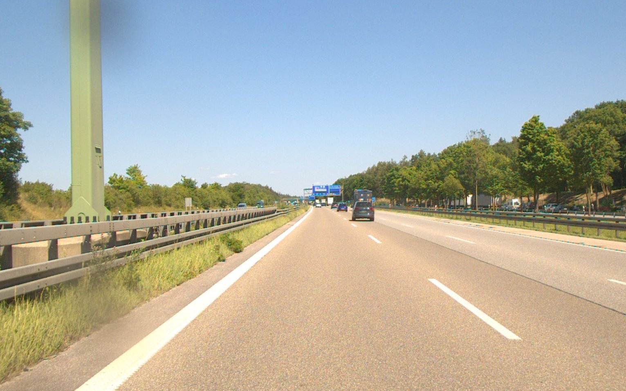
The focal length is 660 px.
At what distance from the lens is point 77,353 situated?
6498 mm

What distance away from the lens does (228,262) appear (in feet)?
53.9

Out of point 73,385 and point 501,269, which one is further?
point 501,269

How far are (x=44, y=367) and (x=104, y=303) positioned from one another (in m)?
2.74

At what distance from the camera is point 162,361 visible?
6179 mm

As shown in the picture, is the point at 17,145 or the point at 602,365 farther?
the point at 17,145

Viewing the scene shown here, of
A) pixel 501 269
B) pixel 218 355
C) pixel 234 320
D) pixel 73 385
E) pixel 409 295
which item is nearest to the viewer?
pixel 73 385

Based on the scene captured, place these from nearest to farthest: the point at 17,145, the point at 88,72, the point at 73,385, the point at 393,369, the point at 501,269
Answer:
the point at 73,385 < the point at 393,369 < the point at 88,72 < the point at 501,269 < the point at 17,145

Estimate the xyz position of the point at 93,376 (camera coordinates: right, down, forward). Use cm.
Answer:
(-184, 145, 560)

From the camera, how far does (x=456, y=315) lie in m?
8.70

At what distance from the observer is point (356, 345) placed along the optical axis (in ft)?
22.5

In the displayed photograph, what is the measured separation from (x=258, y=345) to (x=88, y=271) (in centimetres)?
347

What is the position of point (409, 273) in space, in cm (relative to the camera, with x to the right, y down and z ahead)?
(206, 157, 1392)

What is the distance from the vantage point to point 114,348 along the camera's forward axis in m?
6.78

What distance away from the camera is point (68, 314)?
7.25 meters

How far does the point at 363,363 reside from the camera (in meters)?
6.07

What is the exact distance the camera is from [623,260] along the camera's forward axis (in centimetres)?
1706

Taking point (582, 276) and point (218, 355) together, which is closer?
point (218, 355)

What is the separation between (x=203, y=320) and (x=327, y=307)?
1.87 meters

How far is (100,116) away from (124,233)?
2.35 meters

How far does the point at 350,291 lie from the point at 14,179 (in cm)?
5941

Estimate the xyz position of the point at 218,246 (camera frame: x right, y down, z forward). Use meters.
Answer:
(-2.40, 1.26, 17.02)

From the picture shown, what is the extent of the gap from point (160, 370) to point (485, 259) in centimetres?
1279
